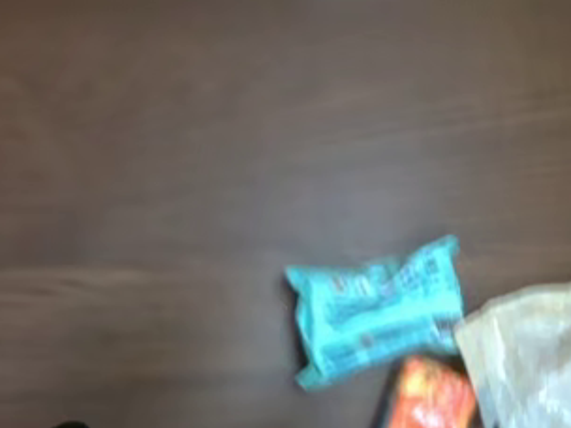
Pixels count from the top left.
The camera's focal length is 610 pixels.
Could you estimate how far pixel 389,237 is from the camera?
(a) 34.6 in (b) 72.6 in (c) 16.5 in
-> (c)
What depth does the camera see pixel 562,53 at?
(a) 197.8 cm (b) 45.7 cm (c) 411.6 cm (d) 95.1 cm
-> (b)
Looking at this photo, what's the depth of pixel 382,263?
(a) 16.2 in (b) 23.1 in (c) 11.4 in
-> (a)
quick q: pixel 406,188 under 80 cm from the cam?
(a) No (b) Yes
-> (b)
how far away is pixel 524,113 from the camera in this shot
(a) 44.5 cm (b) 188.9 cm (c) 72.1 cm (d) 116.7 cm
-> (a)
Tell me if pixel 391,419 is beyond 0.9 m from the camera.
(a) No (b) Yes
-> (a)
